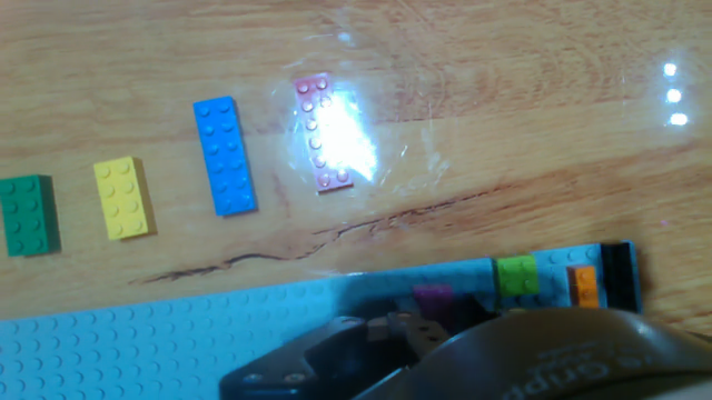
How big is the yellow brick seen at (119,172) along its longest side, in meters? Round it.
~0.03 meters
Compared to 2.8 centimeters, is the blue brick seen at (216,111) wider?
No
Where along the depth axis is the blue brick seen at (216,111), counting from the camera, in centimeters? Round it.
~21 centimeters
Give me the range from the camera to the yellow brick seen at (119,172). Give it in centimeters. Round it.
~21 centimeters
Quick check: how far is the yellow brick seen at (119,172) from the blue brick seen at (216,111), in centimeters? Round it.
~5 centimeters
